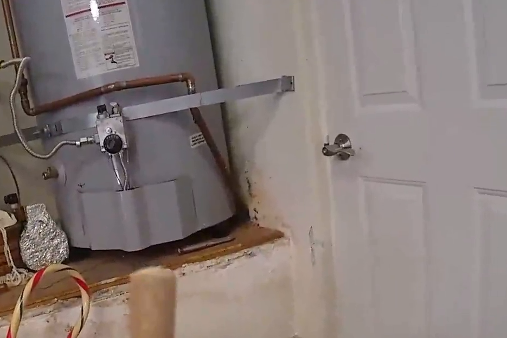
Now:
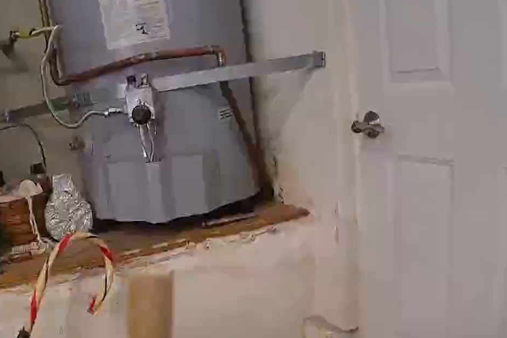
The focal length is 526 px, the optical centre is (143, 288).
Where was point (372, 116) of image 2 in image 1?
[343, 139]
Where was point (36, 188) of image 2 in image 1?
[10, 219]
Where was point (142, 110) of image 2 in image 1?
[114, 139]
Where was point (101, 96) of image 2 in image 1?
[73, 126]
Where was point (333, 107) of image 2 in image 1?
[304, 130]
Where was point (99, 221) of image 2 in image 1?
[75, 249]
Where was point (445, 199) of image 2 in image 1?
[417, 220]
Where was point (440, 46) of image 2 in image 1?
[407, 69]
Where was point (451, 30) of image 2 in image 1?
[418, 52]
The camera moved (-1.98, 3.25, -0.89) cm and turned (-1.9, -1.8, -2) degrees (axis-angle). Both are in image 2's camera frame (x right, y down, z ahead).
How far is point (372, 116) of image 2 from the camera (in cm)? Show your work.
In image 1: (343, 139)
Lens distortion: too large to triangulate
Depth ≈ 137.2 cm
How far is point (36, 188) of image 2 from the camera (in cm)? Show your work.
In image 1: (10, 219)
Lens distortion: small
Without the rotation = (10, 219) rotated by (1.9, 1.8, 2) degrees = (30, 197)
Parallax in y = 197 - 188 = 9 px, too small to triangulate
Depth ≈ 171.1 cm
